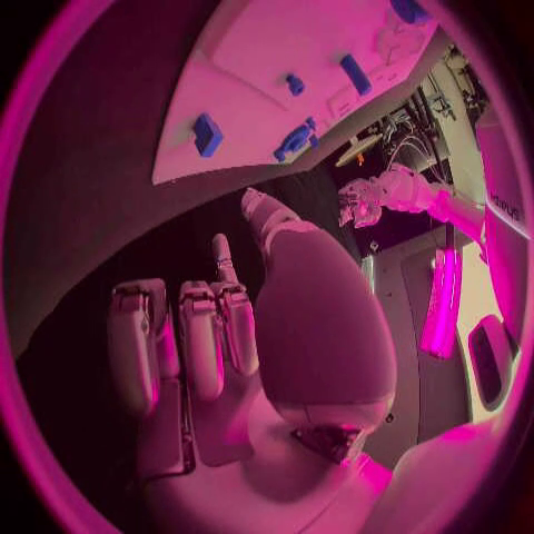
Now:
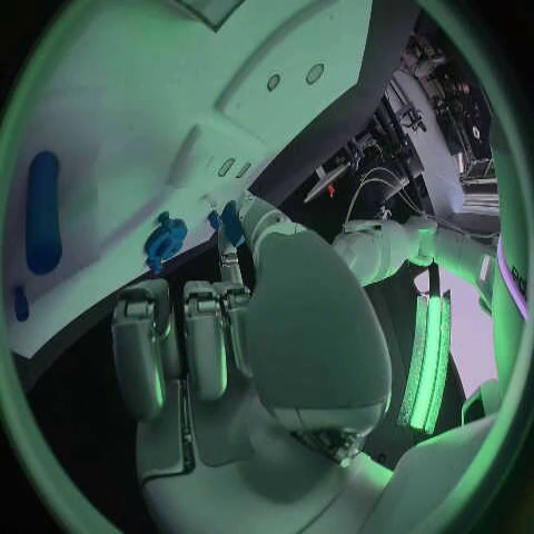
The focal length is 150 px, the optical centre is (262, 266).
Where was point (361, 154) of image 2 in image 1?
[393, 127]
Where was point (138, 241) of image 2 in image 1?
[291, 128]
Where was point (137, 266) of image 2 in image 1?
[270, 151]
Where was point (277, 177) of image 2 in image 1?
[344, 128]
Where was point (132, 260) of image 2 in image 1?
[275, 142]
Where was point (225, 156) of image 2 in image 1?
[347, 101]
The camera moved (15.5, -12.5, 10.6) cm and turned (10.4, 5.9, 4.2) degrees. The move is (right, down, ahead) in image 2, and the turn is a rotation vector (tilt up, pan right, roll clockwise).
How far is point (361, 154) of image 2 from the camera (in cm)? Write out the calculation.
Match in image 1: (393, 127)
Lens distortion: too large to triangulate
Estimated depth ≈ 86.6 cm
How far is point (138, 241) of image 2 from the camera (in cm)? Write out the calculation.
Match in image 1: (291, 128)
Lens distortion: too large to triangulate
Estimated depth ≈ 13.7 cm
